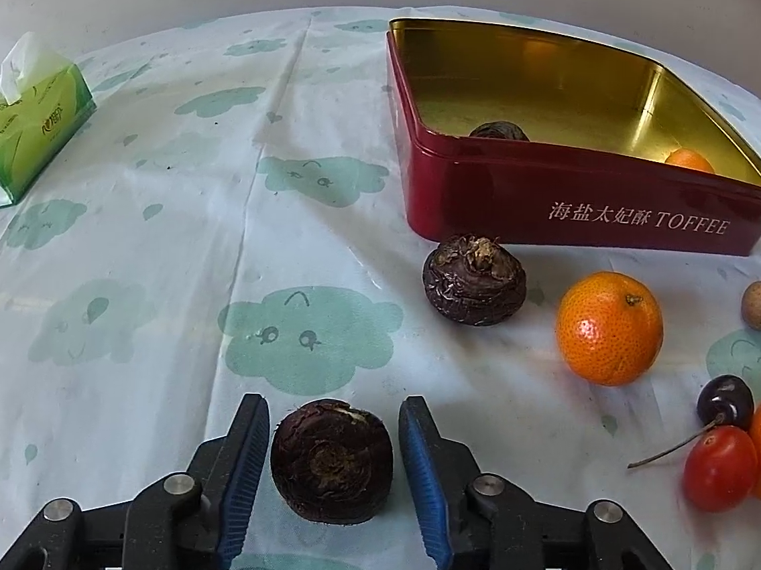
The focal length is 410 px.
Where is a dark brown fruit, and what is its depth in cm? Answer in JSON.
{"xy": [330, 469], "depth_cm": 10.0}
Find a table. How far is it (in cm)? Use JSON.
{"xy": [62, 315], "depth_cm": 16.6}
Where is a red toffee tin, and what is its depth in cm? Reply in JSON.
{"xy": [565, 208], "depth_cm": 15.2}
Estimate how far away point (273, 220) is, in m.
0.186
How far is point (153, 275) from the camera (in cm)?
17.5
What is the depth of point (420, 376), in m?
0.136
